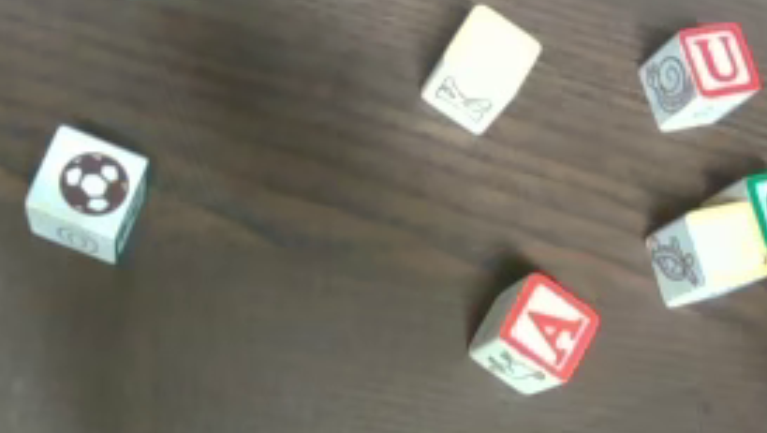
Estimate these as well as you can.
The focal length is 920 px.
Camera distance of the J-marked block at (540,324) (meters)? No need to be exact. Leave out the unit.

0.32

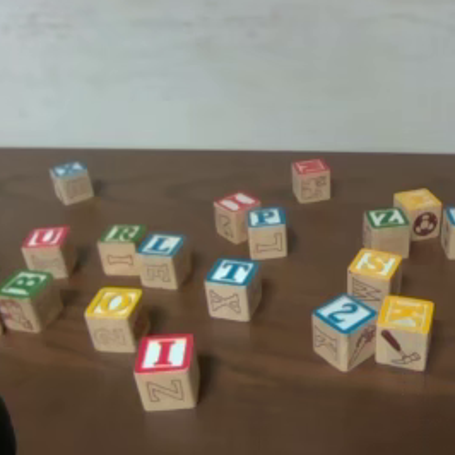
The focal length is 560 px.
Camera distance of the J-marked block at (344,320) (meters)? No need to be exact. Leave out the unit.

0.32

